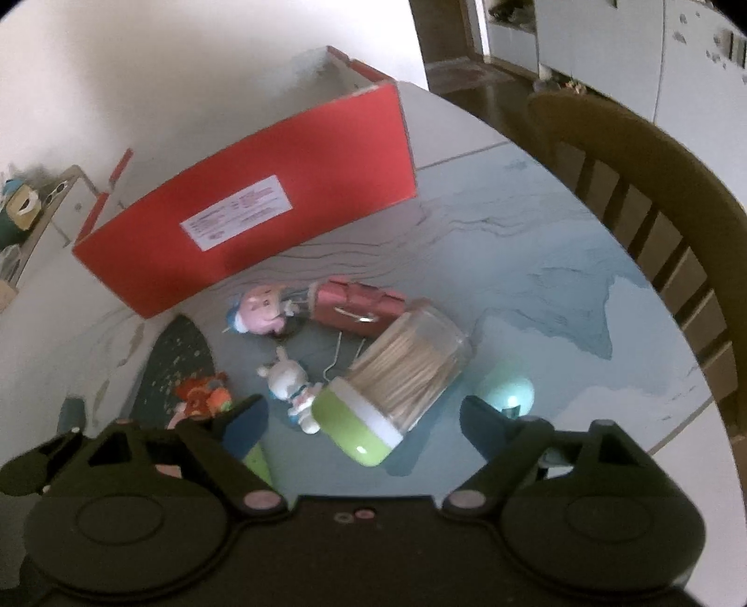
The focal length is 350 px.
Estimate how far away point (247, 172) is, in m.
0.21
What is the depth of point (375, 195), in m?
0.27
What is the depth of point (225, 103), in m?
0.33
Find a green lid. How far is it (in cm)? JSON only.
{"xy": [338, 422], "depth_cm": 15.1}
